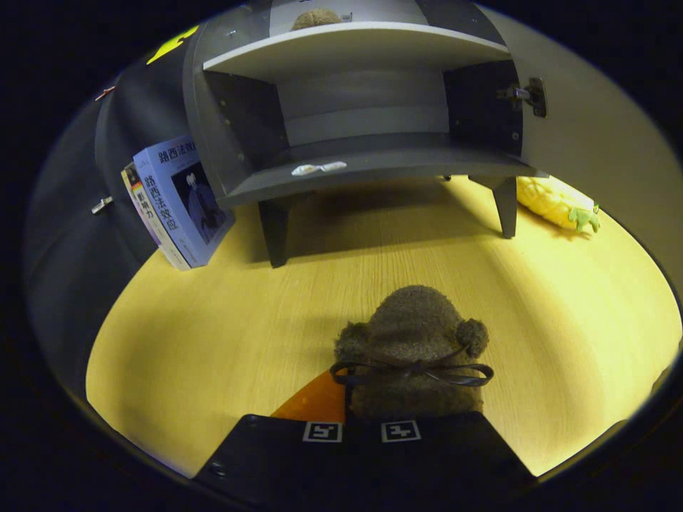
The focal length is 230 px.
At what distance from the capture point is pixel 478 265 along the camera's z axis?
243 mm

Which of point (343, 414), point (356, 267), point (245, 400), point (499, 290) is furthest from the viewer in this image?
point (356, 267)

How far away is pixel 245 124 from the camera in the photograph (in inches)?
9.59

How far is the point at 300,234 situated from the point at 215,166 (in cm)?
19.4

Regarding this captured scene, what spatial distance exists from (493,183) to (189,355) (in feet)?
1.438

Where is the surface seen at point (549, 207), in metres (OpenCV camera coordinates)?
(0.320, -0.094, 0.248)

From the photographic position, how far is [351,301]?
0.238 meters

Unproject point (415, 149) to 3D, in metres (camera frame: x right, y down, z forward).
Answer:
(0.087, -0.153, 0.251)

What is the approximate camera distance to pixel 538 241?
253mm

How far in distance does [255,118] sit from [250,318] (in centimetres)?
31.6

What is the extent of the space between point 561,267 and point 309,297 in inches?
13.03

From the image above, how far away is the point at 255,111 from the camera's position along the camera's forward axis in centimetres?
26.7

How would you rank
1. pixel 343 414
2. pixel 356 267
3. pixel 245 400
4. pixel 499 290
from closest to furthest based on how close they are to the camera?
pixel 343 414 < pixel 245 400 < pixel 499 290 < pixel 356 267

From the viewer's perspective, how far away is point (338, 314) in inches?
8.92

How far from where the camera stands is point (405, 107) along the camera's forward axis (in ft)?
1.199

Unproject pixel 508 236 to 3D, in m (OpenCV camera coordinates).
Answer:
(0.234, -0.035, 0.268)

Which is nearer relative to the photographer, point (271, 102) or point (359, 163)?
point (359, 163)

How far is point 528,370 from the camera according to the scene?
12.7 centimetres

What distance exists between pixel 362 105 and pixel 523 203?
0.369 m

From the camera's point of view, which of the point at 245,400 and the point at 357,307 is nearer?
the point at 245,400

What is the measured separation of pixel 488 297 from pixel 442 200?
25.3 cm

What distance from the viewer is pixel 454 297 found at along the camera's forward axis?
0.214 meters
